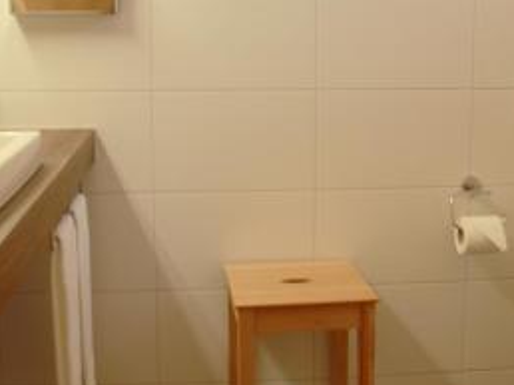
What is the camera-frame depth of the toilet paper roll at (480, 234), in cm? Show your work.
Edges: (452, 234), (507, 234)
Physical span across the view ≈ 13.8 cm
Apparent span = 507 - 452 = 55 px
Focal length ≈ 790 px
Depth = focal length · physical span / apparent span = 790 · 13.8 / 55 = 198.2 cm
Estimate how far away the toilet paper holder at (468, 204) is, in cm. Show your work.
Edges: (475, 175), (451, 228)
Physical span across the view ≈ 15.7 cm
Apparent span = √((475 - 451)² + (228 - 175)²) = 58 px
Depth = focal length · physical span / apparent span = 790 · 15.7 / 58 = 213.8 cm
